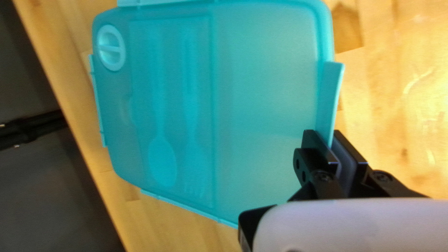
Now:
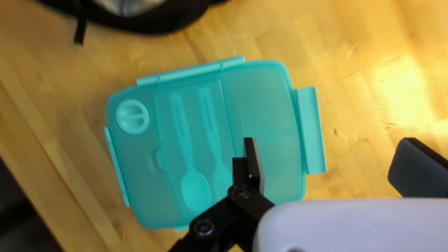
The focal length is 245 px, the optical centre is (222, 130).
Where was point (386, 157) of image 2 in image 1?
out of view
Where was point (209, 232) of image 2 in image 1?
on the gripper
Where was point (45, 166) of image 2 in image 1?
[78, 81]
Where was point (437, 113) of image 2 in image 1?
out of view
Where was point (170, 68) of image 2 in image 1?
out of view
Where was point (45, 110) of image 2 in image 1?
[85, 14]
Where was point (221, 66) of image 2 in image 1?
out of view
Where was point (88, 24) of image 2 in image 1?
out of view
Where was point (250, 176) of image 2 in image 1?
on the gripper
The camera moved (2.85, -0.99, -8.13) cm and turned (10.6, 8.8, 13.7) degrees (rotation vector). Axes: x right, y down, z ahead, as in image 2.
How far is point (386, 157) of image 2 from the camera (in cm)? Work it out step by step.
Match in image 1: out of view, so can't triangulate
Estimated depth ~ 36.7 cm
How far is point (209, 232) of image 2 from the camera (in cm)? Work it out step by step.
Match in image 1: it moves with the camera, so can't triangulate
Estimated depth ~ 9.2 cm
